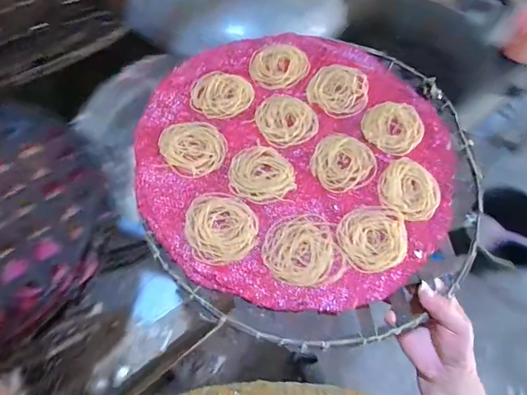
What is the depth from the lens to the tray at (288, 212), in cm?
42.2
